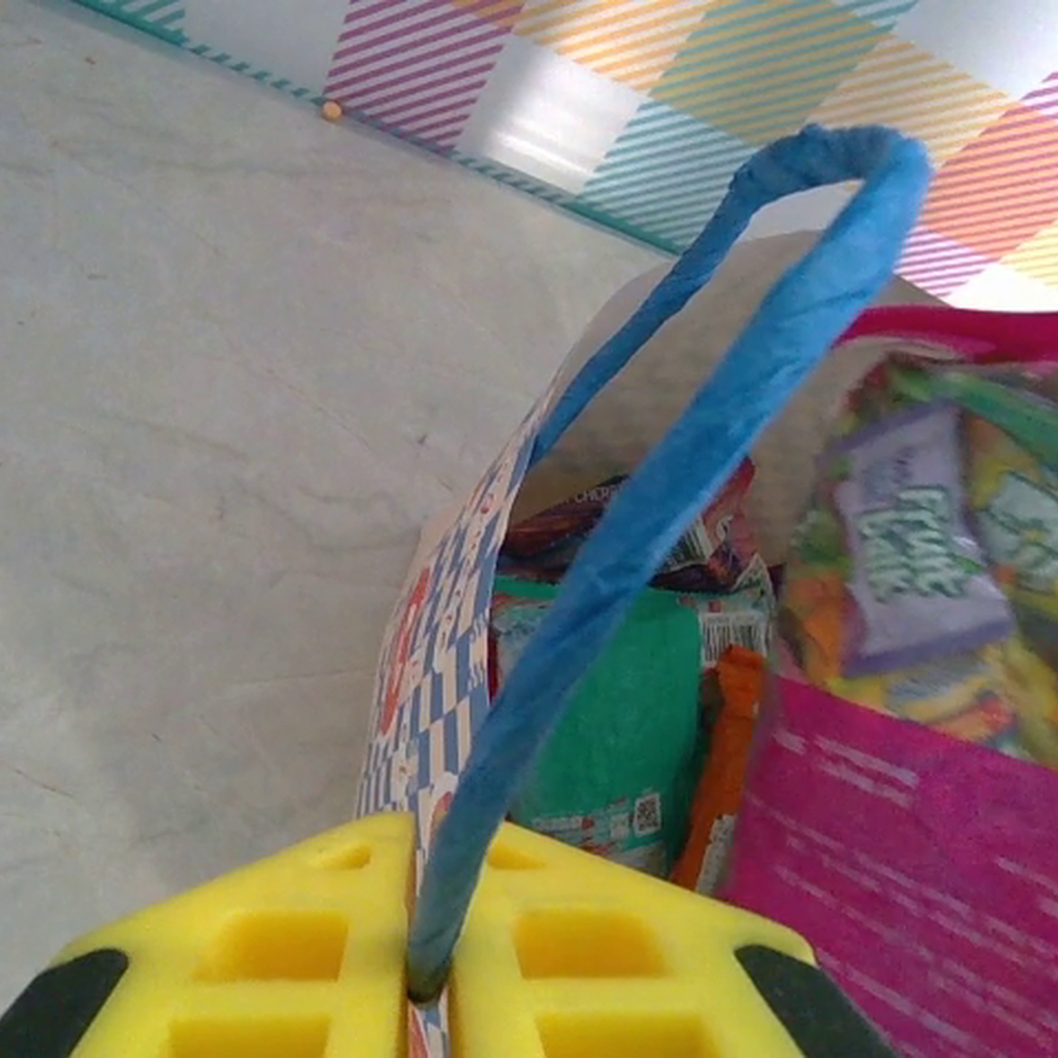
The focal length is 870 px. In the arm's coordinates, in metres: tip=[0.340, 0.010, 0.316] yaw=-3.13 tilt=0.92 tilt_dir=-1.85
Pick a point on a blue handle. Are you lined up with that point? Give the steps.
Blue handle: at (814, 303)
Going straight down, the gripper lands at: (171, 896)
Gap right in the image ≈ -0.004 m
Gap up in the image ≈ 0.024 m
Image right, in the arm's axes = (cos(yaw), sin(yaw)) = (cos(-3.13), sin(-3.13)) = (-1.000, -0.012)
Image up, in the arm's axes = (-sin(yaw), cos(yaw)) = (0.012, -1.000)
Move = gap right × image right + gap up × image up = -0.004 × (-1.000, -0.012) + 0.024 × (0.012, -1.000) = (0.004, -0.024) m
New position = tip + move = (0.340, 0.010) + (0.004, -0.024) = (0.344, -0.014) m
Length of the move = √(0.004² + (-0.024)²) = 0.024 m
Lined up (within 0.02 m)? 0.024 ≥ 0.02, so no
